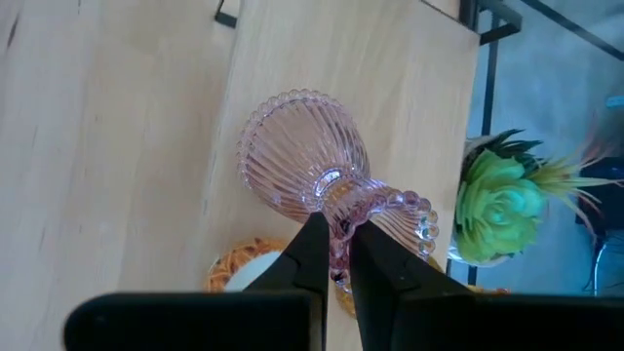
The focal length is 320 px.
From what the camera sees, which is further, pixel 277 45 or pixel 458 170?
pixel 458 170

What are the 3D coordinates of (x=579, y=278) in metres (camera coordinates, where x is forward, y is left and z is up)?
(2.188, -1.873, -0.724)

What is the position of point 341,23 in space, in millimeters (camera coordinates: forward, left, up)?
(206, -20, 98)

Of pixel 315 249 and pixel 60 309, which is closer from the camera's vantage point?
pixel 315 249

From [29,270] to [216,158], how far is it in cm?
20.9

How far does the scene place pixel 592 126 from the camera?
7.187ft

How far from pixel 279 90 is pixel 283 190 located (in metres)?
0.075

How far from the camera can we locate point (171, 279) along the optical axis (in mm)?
298

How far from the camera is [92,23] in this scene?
0.266m

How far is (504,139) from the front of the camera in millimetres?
295

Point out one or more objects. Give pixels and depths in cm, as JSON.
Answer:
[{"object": "pink holder", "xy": [311, 168], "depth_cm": 13.5}]

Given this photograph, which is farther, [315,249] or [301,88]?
[301,88]

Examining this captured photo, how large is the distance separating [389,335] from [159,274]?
28.3cm

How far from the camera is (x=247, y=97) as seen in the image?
0.180m

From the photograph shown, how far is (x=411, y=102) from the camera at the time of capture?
0.771 ft

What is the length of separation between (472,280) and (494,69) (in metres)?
1.170

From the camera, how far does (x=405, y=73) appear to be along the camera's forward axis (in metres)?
0.231

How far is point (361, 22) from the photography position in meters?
0.213
